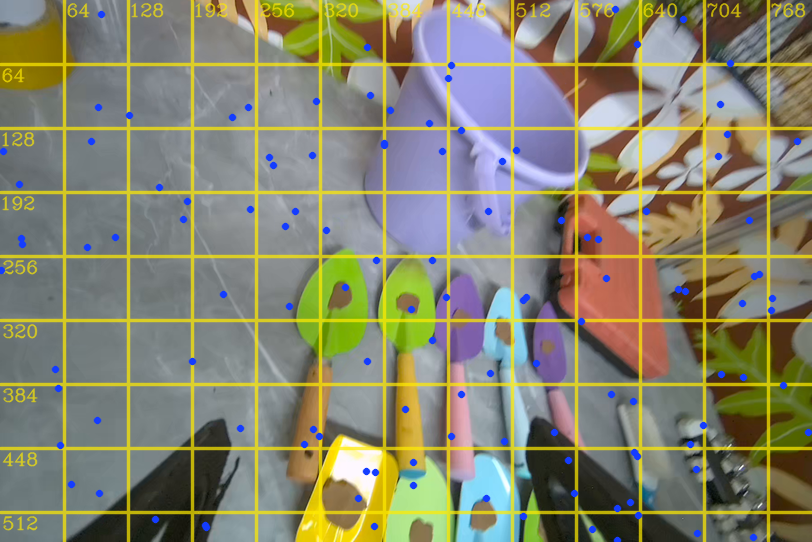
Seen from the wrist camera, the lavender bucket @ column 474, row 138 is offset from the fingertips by 7.6 cm right.
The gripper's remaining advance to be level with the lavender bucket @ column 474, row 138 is 18.7 cm.
